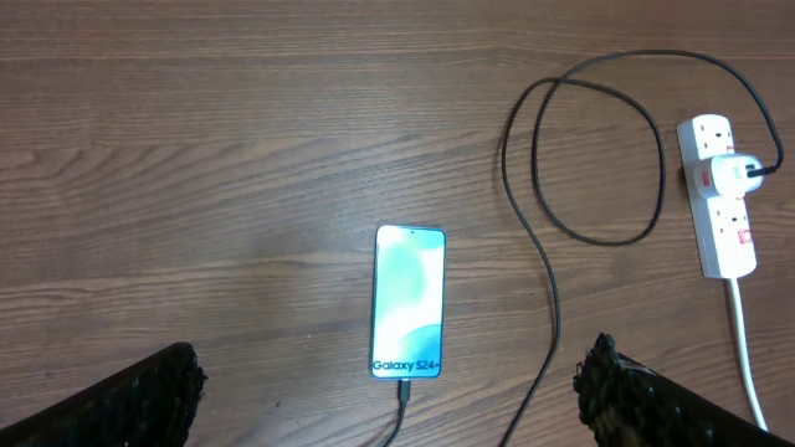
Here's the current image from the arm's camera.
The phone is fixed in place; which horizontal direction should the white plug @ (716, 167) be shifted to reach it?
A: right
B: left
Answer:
B
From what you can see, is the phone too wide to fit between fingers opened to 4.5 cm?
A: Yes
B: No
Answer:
A
